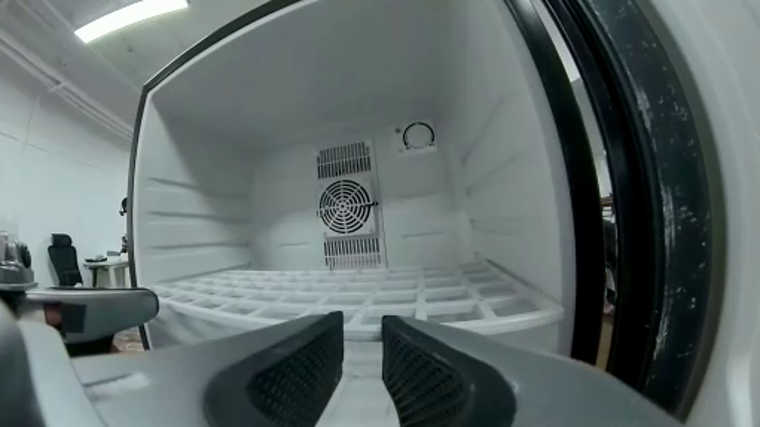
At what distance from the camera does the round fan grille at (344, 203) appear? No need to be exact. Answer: 34 cm
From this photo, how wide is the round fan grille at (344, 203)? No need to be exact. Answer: 8 cm
